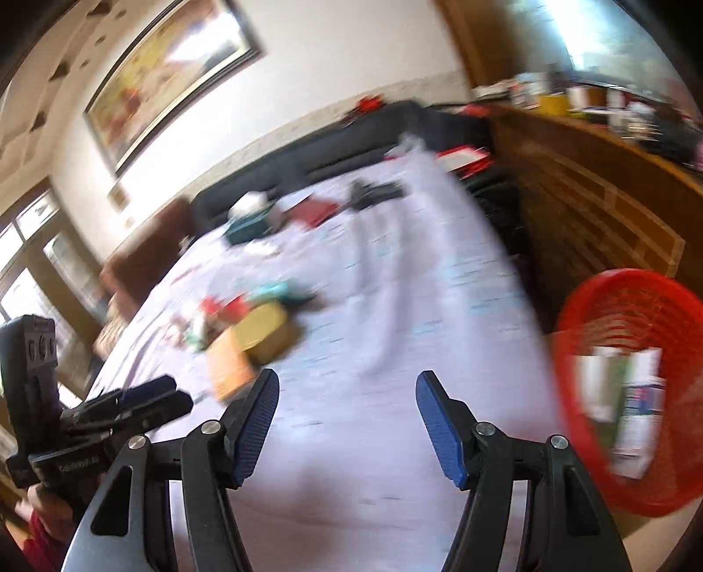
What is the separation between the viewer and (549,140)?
46.2cm

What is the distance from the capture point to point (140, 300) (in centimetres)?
146.6

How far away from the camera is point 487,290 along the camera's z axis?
24.2cm

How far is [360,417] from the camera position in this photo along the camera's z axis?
0.681ft

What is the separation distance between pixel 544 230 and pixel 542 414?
0.839 metres

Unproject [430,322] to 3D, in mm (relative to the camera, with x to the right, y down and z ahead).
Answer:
(80, 18, 249)

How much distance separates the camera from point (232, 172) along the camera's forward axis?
5.569 ft

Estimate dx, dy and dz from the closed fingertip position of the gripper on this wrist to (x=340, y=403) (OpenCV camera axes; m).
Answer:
(-0.007, 0.051, 0.096)

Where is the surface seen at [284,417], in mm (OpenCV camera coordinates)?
(-58, 108, 235)

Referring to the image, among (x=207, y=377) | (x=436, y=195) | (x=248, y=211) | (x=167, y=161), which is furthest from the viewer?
(x=167, y=161)

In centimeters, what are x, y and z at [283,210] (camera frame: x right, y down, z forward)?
(-15.7, -23.0, 62.6)

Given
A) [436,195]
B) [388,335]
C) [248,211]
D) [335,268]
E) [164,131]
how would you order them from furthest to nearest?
[164,131] > [248,211] > [436,195] > [335,268] > [388,335]

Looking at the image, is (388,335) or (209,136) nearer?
(388,335)

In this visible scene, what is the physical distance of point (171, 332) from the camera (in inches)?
18.12

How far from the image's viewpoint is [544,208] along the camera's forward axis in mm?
662

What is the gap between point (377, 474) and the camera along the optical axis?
0.545 feet

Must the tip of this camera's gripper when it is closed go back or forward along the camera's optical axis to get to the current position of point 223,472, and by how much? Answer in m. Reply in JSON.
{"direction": "back", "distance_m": 0.071}

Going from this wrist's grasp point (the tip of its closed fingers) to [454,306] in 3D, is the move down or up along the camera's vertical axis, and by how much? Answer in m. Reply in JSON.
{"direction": "up", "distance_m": 0.033}

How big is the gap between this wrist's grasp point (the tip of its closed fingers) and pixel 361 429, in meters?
0.096

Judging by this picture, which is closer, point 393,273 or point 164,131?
point 393,273

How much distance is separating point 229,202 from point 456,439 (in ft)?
6.560

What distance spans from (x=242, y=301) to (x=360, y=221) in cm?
24.2

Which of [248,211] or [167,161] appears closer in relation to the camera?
[248,211]

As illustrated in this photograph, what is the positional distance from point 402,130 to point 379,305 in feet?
4.615

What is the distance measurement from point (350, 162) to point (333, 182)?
847 millimetres

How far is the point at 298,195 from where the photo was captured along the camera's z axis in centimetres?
72.4

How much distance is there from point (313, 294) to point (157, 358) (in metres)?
0.340
